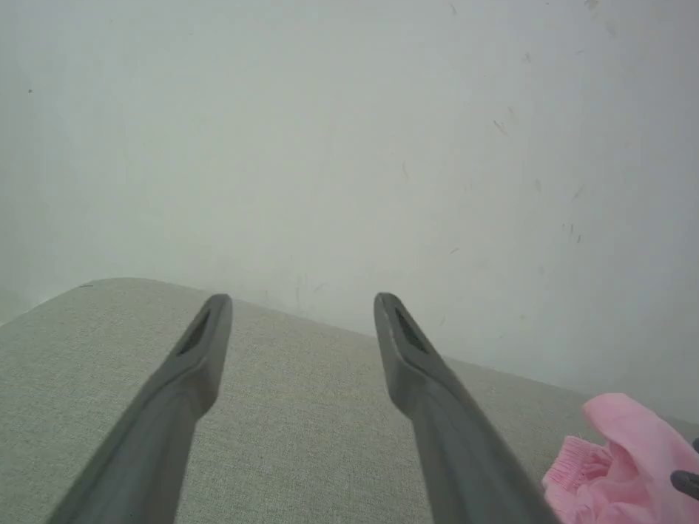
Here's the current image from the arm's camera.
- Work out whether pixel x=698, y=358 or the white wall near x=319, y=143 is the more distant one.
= pixel x=698, y=358
